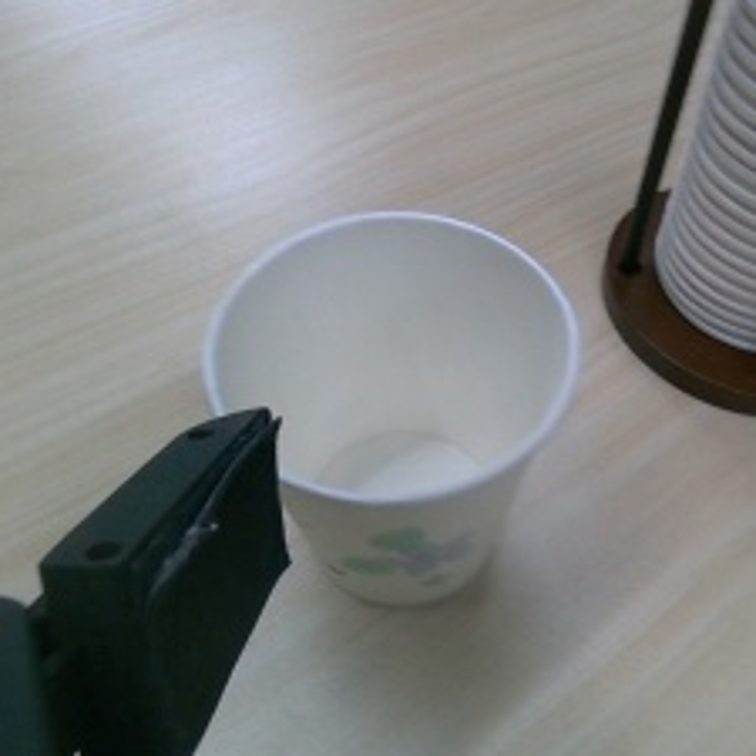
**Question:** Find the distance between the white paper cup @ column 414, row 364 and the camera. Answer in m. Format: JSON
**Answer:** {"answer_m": 0.204}

